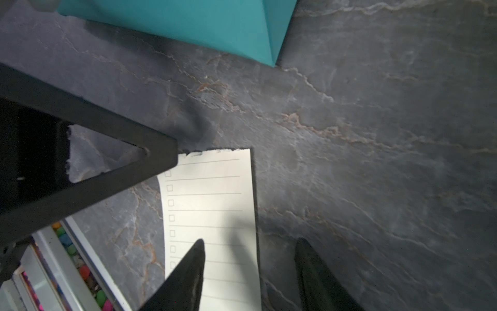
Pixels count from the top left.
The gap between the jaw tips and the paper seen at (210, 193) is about 4 centimeters.
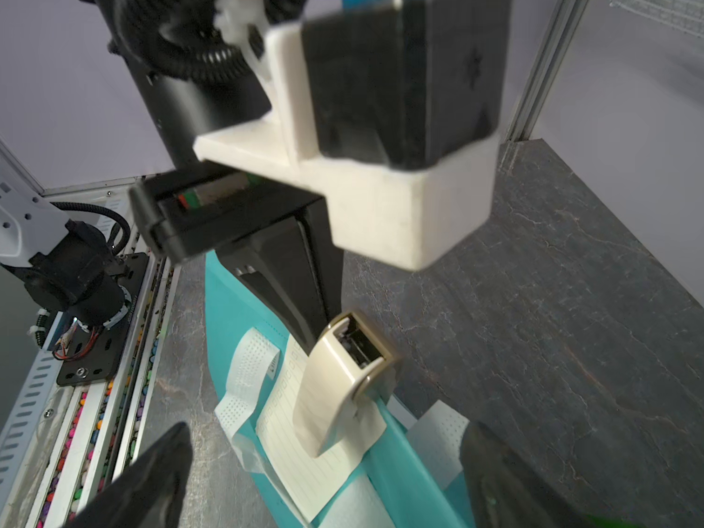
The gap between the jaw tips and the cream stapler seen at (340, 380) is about 3 centimeters.
